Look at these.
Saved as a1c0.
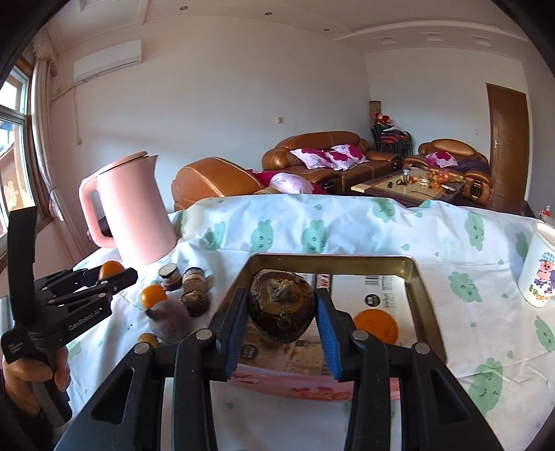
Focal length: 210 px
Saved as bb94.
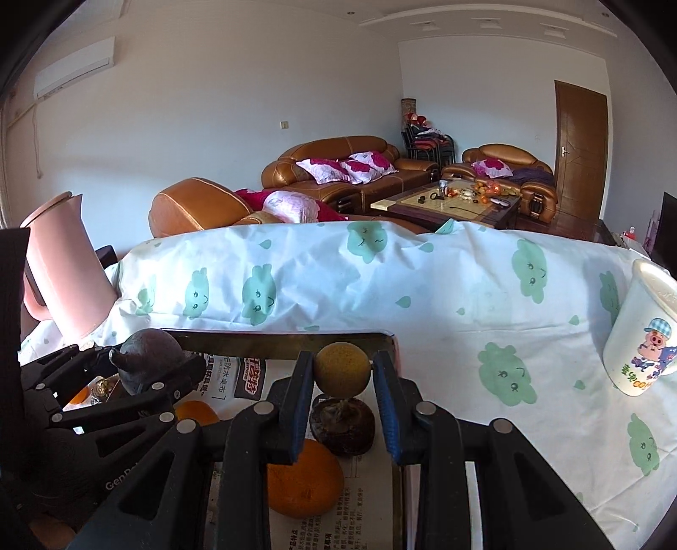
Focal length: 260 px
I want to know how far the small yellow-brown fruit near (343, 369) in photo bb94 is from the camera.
0.11 metres from the camera.
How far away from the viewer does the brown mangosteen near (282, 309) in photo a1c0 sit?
Depth: 0.10 metres.
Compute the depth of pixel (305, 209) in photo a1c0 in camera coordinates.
I'd estimate 0.36 metres.
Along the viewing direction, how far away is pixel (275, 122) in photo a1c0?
2.63 metres or so.
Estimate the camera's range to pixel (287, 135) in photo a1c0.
Somewhere near 2.80 metres.
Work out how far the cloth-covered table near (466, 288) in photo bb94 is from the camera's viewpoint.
About 0.22 metres from the camera.
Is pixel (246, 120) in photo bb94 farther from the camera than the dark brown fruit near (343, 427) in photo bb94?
Yes.
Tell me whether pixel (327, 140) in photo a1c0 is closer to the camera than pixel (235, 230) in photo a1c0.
No.
